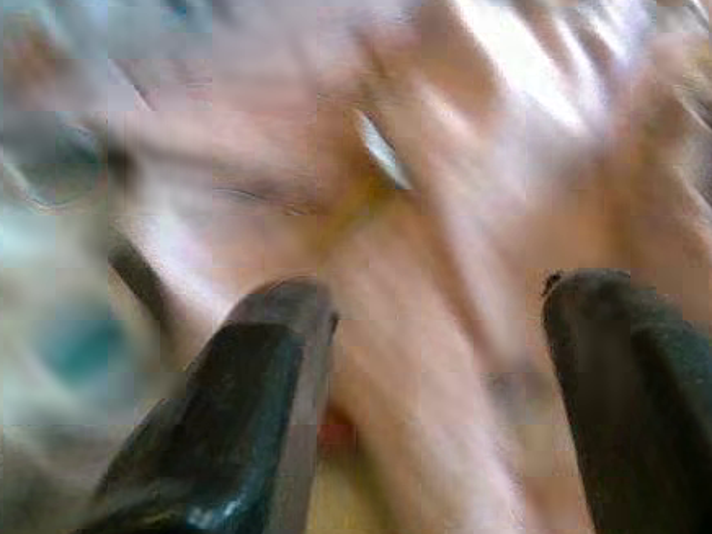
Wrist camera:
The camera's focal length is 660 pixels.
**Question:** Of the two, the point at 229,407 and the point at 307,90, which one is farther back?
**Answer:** The point at 307,90 is further away.

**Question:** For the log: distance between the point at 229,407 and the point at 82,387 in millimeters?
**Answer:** approx 160 mm

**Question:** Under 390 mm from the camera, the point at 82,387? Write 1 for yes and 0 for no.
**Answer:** 1

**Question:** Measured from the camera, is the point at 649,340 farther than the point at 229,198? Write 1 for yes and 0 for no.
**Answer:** 0

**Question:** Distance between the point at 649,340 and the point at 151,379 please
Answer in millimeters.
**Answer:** About 170 mm apart.

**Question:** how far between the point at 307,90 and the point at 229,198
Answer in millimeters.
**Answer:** That's roughly 69 mm.

